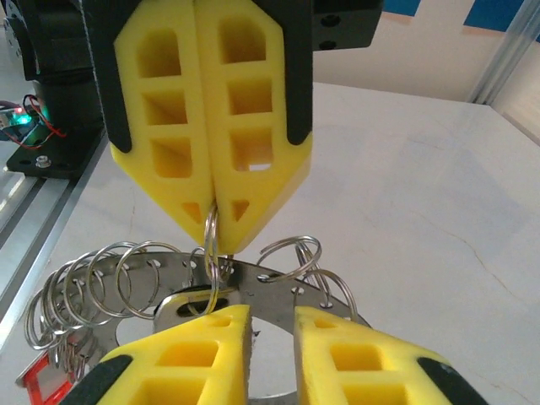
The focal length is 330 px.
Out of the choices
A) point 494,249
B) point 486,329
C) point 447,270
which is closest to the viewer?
point 486,329

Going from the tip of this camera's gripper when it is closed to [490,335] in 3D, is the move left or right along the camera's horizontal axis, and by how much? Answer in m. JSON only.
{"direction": "right", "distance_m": 0.188}

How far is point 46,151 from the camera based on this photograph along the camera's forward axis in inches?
13.89

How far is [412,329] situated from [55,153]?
1.281 ft

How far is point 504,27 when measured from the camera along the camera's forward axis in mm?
669

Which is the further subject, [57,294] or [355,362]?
[57,294]

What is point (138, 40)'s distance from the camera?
0.076 metres

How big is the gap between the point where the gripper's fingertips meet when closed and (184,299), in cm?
2.8

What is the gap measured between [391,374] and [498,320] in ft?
1.002

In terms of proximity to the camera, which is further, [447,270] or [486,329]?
[447,270]

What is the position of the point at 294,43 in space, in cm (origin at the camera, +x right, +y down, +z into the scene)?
(0.6, -3.6, 7.4)

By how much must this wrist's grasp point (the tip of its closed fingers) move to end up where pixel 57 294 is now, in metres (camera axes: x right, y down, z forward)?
(-0.076, -0.001, 0.023)

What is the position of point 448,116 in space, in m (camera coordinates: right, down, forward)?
(0.343, -0.163, 0.627)

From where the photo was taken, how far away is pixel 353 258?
0.321m

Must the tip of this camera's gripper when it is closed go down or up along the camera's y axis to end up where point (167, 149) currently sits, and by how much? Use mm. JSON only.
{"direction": "up", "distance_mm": 48}

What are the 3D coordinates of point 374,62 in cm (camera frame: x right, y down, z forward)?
(22.3, -29.4, 69.4)

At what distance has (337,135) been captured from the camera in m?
0.500

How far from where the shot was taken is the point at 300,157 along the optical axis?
81mm

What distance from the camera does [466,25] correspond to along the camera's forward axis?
66.1 centimetres

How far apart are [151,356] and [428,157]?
1.688 ft

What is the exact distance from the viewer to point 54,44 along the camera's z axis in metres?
0.305

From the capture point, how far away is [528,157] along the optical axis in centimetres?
55.1

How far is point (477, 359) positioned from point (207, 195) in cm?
28.3

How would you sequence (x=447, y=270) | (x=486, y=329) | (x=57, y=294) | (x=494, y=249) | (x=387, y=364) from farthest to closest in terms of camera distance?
(x=494, y=249), (x=447, y=270), (x=486, y=329), (x=57, y=294), (x=387, y=364)

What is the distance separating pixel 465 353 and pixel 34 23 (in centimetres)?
46.0

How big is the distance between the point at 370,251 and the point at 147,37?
0.299 m

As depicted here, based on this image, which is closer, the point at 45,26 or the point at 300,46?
the point at 300,46
